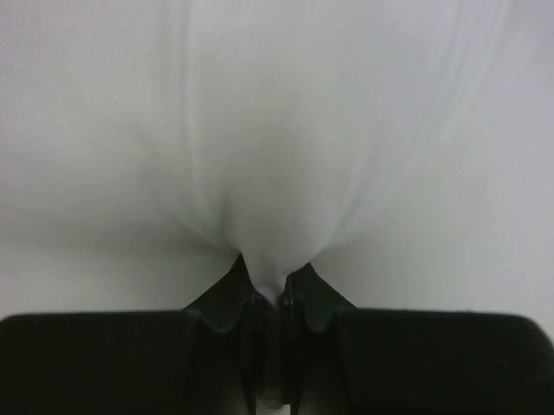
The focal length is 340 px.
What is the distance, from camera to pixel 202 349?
0.039 m

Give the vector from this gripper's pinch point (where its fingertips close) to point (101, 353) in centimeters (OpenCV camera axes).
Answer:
(-1.3, -0.5, -11.8)

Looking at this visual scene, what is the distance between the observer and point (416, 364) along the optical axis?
30 mm

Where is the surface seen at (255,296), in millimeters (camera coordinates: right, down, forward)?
(-5, 24, 90)

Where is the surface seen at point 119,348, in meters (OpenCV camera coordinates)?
(-0.014, 0.013, 0.031)

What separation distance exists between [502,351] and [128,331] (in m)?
0.035

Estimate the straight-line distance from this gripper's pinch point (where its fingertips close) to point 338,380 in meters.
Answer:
0.111

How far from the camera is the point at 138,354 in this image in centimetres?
3.1

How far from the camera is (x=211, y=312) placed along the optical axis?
0.251 ft

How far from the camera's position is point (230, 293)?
3.52 inches

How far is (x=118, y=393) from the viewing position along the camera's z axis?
29 mm

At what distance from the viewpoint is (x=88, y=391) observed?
1.14 inches

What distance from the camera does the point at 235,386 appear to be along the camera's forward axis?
0.060 metres

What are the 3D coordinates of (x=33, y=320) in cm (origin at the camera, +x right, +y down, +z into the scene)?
(-2.4, 1.1, 3.3)

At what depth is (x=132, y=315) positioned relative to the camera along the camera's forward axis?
3.4 centimetres
